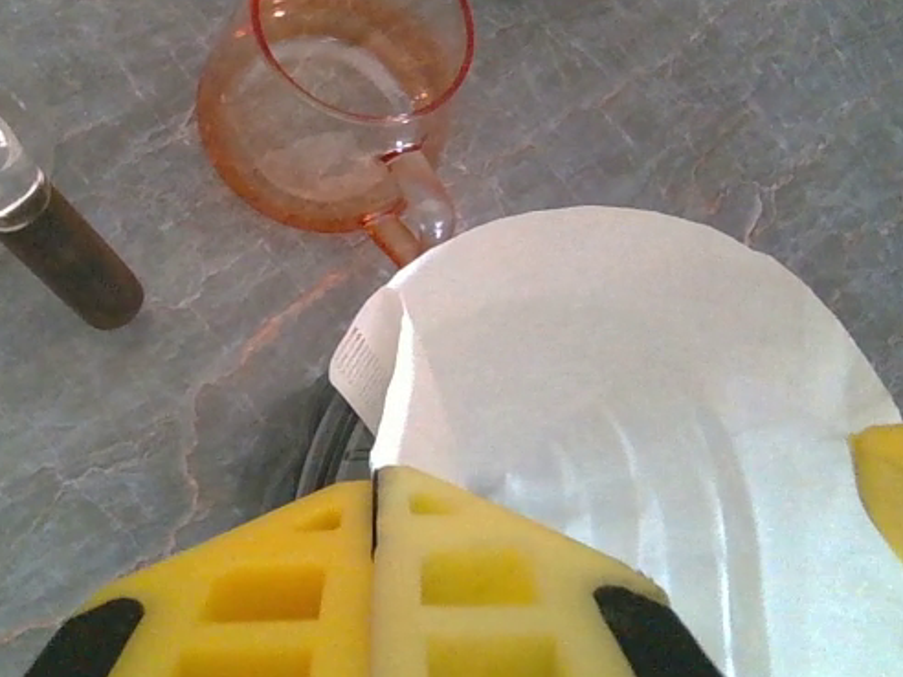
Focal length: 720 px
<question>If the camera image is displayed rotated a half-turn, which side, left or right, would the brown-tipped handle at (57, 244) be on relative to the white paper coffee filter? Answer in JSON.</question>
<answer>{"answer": "right"}</answer>
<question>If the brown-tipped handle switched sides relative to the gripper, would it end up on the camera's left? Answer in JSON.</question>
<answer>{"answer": "no"}</answer>
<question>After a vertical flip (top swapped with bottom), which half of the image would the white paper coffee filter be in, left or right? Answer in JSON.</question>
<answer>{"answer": "right"}</answer>
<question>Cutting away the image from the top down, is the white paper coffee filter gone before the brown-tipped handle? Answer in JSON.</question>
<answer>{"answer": "no"}</answer>
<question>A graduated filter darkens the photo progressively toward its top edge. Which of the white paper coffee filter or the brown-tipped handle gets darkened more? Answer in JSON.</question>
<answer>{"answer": "the brown-tipped handle"}</answer>
